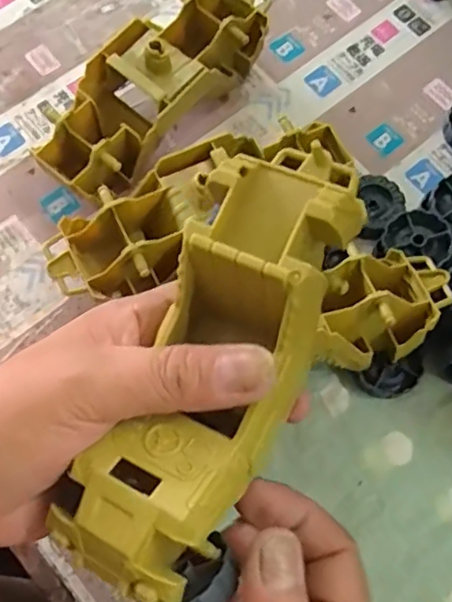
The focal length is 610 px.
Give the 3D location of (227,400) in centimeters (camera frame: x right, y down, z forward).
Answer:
(0.1, 3.4, 20.7)

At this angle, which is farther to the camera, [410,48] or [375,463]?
[410,48]

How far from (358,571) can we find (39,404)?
0.136 m

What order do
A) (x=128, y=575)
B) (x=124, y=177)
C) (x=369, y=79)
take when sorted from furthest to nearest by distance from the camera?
(x=369, y=79) > (x=124, y=177) > (x=128, y=575)

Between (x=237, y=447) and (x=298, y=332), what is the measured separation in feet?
0.149

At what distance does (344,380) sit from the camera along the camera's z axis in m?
0.347

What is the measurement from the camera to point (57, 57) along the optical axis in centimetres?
43.1

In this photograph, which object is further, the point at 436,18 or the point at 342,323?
the point at 436,18

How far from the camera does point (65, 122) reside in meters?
0.353

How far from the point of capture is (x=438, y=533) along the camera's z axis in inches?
12.59

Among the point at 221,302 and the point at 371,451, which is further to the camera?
the point at 371,451

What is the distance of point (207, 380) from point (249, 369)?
0.57 inches

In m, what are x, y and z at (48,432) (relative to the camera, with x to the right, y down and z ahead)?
(-0.058, 0.043, 0.197)

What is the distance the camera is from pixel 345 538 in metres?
0.238

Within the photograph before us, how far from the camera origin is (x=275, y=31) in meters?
0.436

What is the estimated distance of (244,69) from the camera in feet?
1.366

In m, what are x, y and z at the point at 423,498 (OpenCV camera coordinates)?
(0.106, 0.107, 0.325)

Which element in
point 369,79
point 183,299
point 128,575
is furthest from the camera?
point 369,79

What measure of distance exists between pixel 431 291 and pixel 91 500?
21.0 cm

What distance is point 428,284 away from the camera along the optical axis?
0.328 m

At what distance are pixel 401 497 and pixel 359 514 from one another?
2.5cm

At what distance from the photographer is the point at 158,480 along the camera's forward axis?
0.199 m

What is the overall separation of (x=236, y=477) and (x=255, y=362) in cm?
4.4
